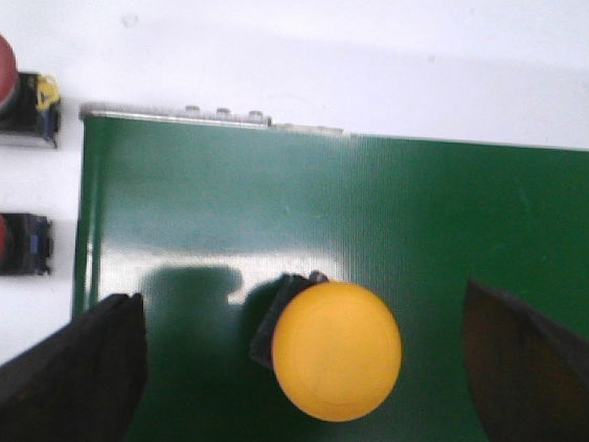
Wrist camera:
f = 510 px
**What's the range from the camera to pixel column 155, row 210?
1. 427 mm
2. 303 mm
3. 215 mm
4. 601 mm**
3. 215 mm

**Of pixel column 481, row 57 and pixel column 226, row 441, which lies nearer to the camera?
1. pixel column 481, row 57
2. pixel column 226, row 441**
2. pixel column 226, row 441

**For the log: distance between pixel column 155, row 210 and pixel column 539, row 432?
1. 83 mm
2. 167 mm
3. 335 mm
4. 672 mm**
2. 167 mm

